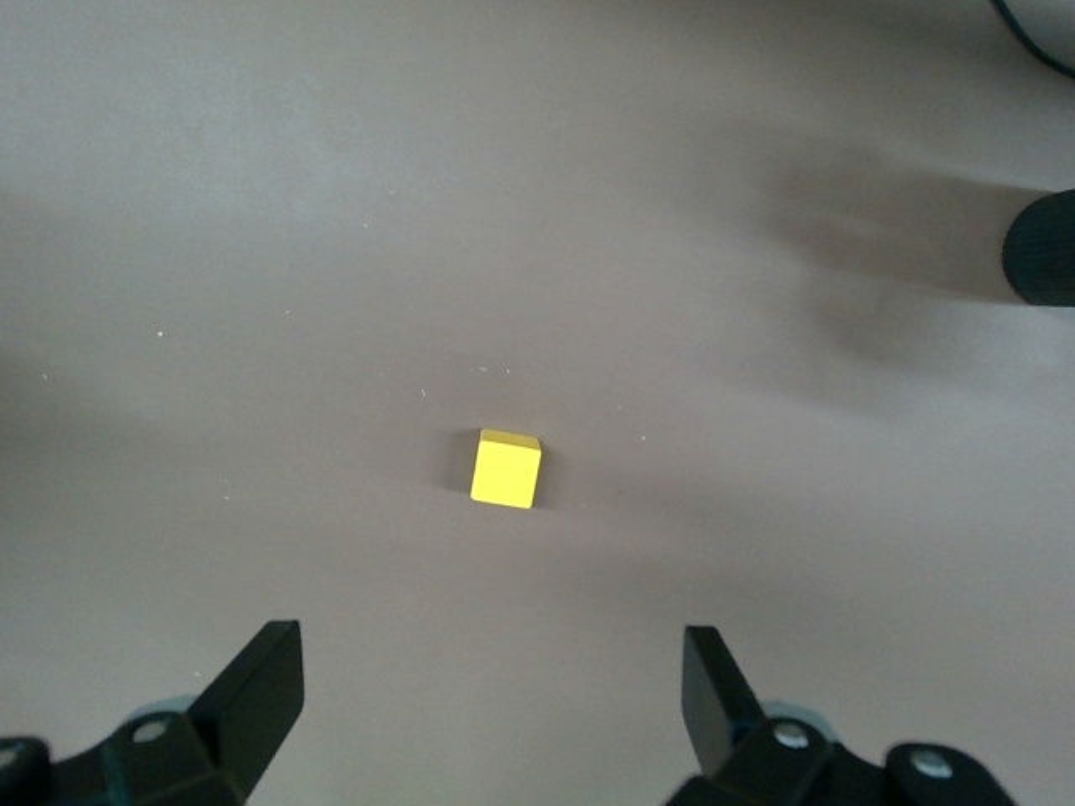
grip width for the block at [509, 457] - 0.049m
